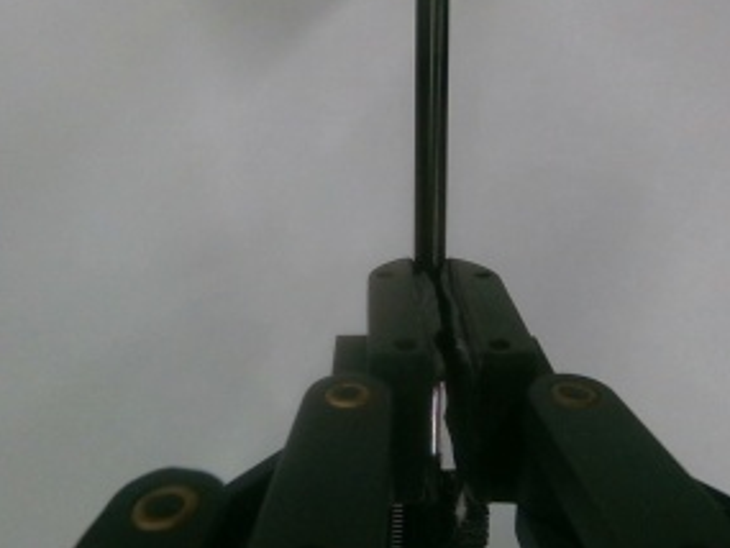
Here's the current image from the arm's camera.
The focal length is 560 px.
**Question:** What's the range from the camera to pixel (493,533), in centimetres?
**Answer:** It's 12.9 centimetres away.

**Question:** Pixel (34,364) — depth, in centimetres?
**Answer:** Its depth is about 13.1 centimetres.

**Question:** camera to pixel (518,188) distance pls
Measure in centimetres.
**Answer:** Roughly 16.9 centimetres from the viewpoint.

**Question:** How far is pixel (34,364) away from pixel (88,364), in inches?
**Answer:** About 0.5 inches.

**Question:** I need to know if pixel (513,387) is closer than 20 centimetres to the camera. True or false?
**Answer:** true

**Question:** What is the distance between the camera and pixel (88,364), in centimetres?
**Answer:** Estimated at 13.3 centimetres.

